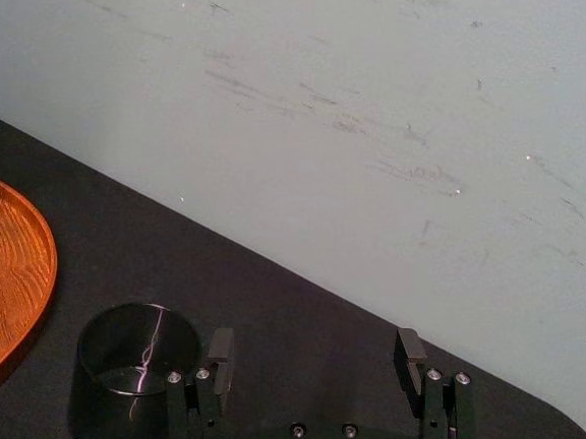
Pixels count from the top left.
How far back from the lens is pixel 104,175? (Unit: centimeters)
47.8 cm.
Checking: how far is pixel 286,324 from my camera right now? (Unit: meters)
0.363 m.
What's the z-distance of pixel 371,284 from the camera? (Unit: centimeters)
41.6 cm.
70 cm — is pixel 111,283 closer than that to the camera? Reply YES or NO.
YES.
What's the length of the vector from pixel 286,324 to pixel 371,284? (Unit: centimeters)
10.6 cm.
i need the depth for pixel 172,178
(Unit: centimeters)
45.0 cm.
